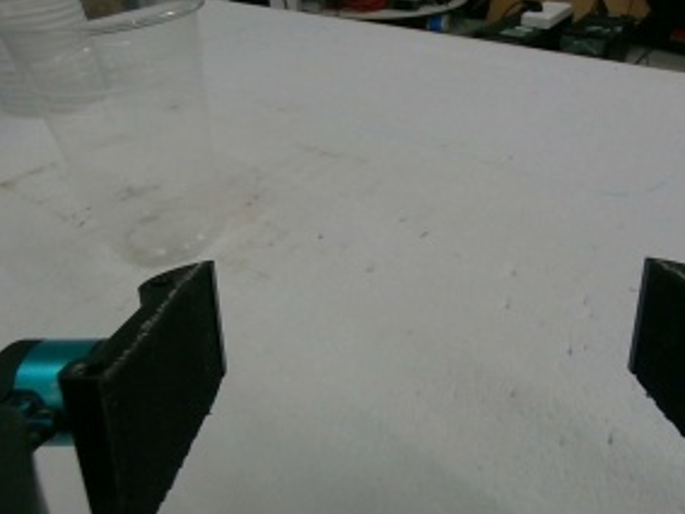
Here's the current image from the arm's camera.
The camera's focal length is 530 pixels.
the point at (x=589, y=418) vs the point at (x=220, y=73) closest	the point at (x=589, y=418)
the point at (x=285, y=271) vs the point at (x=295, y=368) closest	the point at (x=295, y=368)
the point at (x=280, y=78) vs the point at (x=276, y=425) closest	the point at (x=276, y=425)
